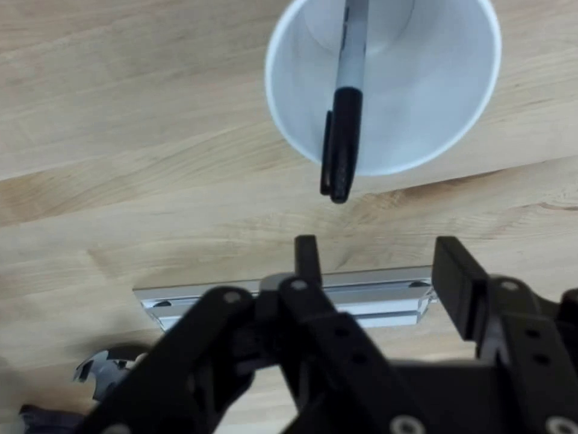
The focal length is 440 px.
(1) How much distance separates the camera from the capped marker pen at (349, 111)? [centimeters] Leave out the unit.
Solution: 15.1
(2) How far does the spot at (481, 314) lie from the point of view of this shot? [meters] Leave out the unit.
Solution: 0.129
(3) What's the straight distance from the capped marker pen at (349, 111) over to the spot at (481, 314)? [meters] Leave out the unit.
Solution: 0.077
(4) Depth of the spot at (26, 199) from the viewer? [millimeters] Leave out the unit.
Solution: 356
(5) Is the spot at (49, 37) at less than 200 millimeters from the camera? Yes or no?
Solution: No.
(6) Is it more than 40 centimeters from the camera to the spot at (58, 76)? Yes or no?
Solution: No.
